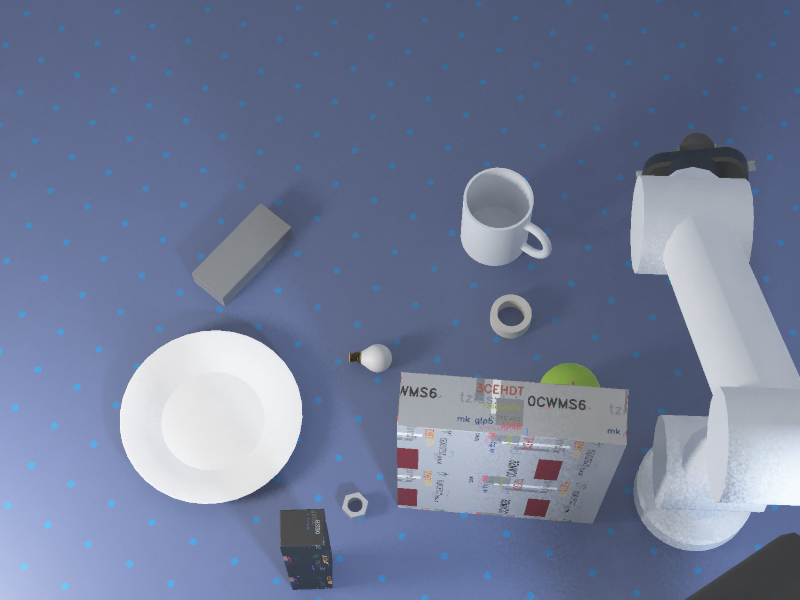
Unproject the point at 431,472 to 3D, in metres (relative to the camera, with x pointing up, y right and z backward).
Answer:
(-0.175, 0.032, -1.581)

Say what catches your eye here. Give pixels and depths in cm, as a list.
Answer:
- bulb (373,358): 175.2 cm

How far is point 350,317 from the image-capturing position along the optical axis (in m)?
1.804

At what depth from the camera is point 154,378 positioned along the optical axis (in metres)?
1.760

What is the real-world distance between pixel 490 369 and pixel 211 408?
319 millimetres

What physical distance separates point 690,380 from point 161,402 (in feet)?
1.967

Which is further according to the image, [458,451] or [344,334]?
[344,334]

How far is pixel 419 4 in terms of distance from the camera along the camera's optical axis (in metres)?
1.970

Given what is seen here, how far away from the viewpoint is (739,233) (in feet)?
4.928

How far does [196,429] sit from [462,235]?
14.97 inches

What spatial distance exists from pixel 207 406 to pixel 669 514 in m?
0.525

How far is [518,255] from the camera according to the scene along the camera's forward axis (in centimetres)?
182.9

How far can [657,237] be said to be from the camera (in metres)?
1.504

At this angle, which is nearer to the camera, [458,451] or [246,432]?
[458,451]

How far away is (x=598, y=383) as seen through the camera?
5.652 ft

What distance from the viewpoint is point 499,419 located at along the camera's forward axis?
145.5 centimetres

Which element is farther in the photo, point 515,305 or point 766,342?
point 515,305

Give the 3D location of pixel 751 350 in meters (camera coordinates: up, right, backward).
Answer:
(-0.043, 0.302, -1.342)
